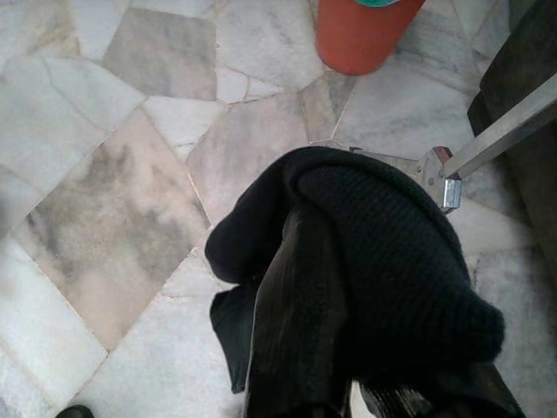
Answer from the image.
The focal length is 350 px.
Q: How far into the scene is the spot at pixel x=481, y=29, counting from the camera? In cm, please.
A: 98.5 cm
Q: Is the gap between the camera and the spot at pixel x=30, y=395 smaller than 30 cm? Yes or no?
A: no
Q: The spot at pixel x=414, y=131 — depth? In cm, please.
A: 85.0 cm
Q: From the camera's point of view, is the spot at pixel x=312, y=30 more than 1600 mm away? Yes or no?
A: no
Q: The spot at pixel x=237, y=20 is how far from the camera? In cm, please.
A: 92.1 cm
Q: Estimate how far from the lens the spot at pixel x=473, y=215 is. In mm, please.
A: 788 mm
